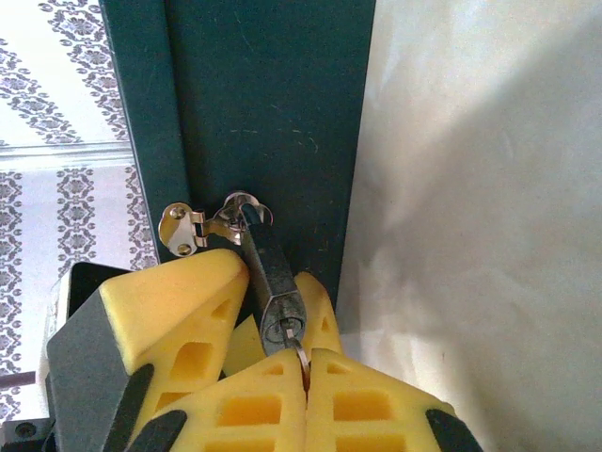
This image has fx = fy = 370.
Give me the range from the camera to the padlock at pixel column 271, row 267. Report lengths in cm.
It's 10.4 cm away.
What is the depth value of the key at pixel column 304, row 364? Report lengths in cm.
8.1 cm from the camera.
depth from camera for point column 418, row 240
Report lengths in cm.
That's 10.0 cm.
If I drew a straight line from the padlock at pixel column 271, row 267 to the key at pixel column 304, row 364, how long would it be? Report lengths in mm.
approx 31 mm
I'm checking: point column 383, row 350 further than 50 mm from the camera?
Yes.
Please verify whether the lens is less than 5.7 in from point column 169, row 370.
Yes.
